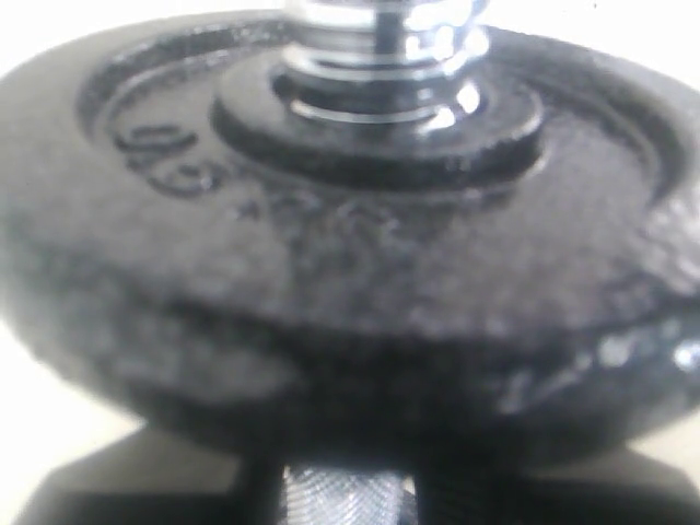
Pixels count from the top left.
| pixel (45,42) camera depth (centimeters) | 22.7 |
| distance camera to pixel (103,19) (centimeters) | 22.8 |
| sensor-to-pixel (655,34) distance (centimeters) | 23.4 |
